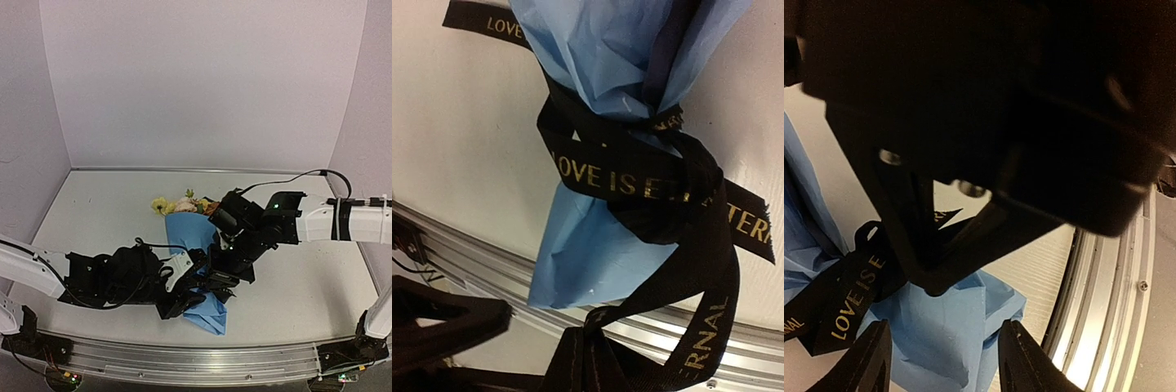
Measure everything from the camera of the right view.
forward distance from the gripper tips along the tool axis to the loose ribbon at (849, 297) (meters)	0.047
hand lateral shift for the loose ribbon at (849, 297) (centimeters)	6.0 to the left
